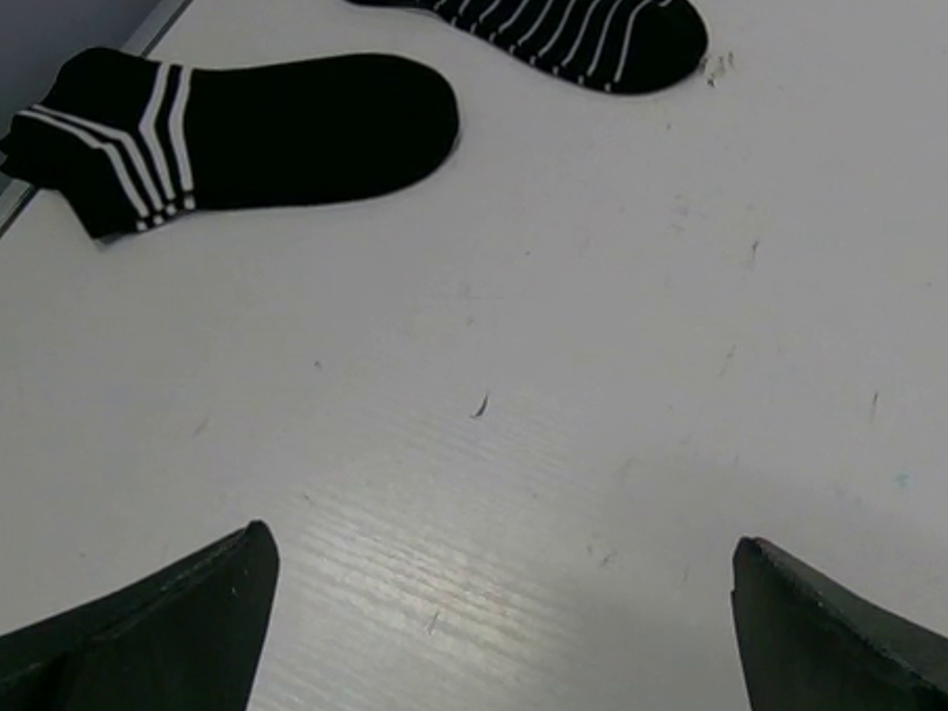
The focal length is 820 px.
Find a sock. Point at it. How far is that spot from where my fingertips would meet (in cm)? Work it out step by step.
Where the fingertips would meet: at (502, 552), depth ≈ 14.9 cm
Sock: at (145, 141), depth ≈ 35.6 cm
Ahead = object depth - fingertip depth = 35.6 - 14.9 = 20.7 cm
Right of the fingertips ≈ -16.5 cm
Down from the fingertips ≈ -15.6 cm
Total distance = √(ahead² + right² + down²) = √(20.7² + (-16.5)² + (-15.6)²) = 30.7 cm
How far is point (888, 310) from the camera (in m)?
0.360
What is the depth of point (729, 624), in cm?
31.0
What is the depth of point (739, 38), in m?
0.408
